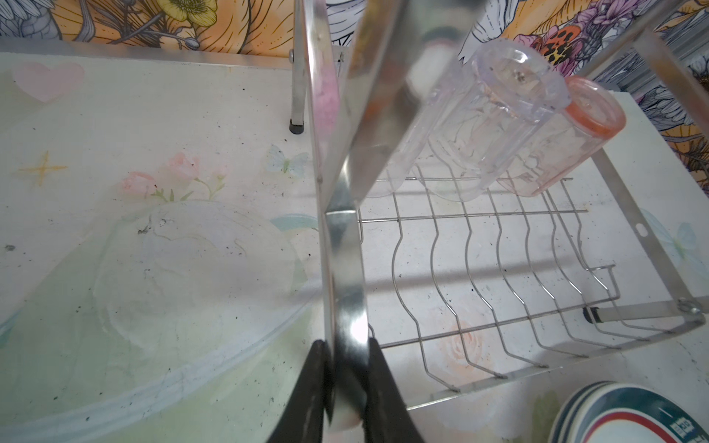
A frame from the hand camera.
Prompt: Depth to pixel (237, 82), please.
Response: around 285 millimeters

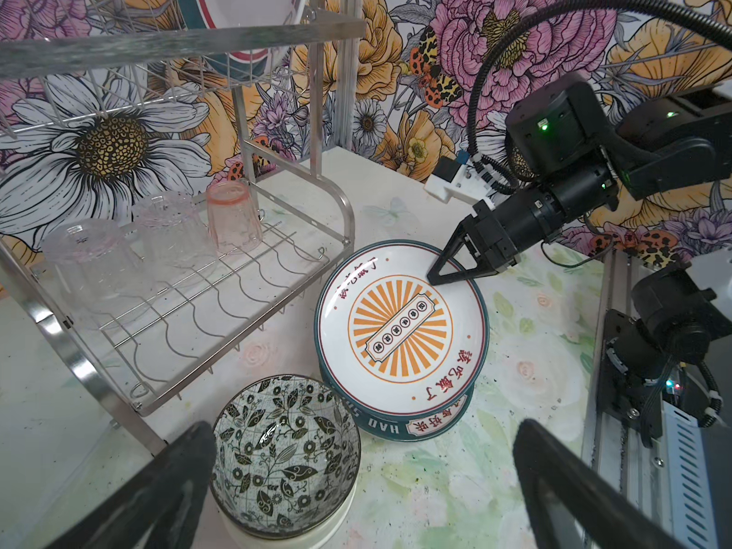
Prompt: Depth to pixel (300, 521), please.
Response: around 238 millimeters

